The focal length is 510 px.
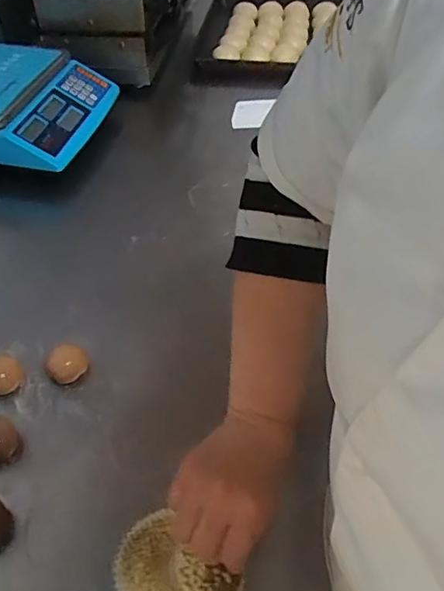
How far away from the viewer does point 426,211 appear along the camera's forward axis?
0.210 m

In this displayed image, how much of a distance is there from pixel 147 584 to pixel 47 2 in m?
0.953

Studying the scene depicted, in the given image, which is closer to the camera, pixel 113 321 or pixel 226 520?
pixel 226 520

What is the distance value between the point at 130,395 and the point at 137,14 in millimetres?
795

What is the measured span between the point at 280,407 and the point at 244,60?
914 mm

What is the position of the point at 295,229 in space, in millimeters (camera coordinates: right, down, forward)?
(56, -51, 399)

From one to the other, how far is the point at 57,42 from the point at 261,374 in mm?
828

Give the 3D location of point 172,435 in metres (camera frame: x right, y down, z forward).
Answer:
(-0.052, 0.145, 0.526)

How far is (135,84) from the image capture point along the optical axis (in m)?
1.012

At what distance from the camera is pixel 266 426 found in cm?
40.2

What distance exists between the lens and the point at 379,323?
23.1 cm

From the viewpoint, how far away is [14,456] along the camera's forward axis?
500 millimetres

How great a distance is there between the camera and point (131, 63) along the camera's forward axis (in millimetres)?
1026

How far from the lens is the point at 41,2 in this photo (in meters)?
0.888

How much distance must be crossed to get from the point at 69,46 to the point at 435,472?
3.280ft

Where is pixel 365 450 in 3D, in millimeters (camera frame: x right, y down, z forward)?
(65, 71, 239)

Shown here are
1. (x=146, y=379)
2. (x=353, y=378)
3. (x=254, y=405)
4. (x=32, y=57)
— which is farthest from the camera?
(x=32, y=57)

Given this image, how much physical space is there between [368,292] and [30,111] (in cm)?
74.5

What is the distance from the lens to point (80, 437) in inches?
20.21

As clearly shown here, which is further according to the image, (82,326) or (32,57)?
(32,57)

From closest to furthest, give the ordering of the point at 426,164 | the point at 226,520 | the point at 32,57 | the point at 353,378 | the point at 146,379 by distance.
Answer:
the point at 426,164, the point at 353,378, the point at 226,520, the point at 146,379, the point at 32,57

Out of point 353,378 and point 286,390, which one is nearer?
point 353,378

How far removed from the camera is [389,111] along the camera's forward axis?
22.2 cm
